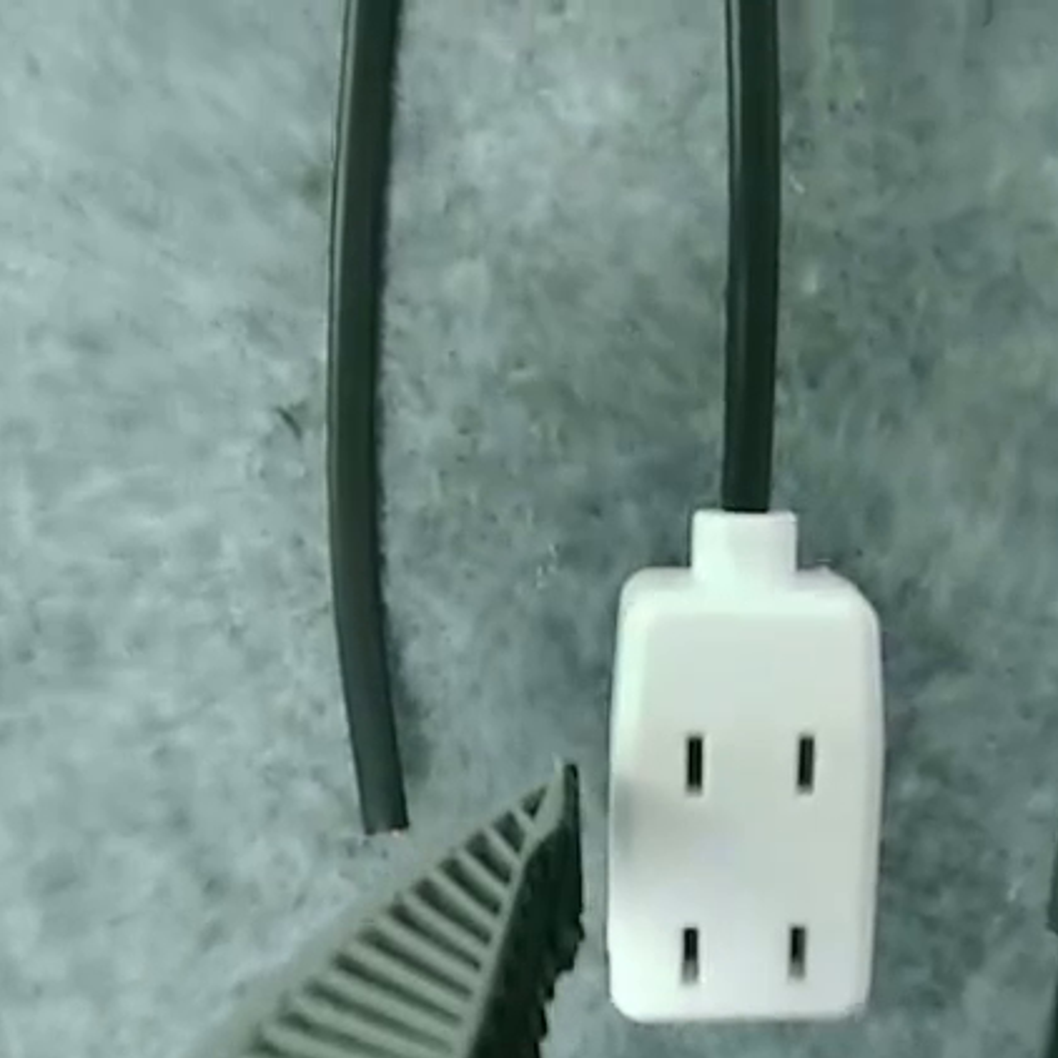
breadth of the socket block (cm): 3
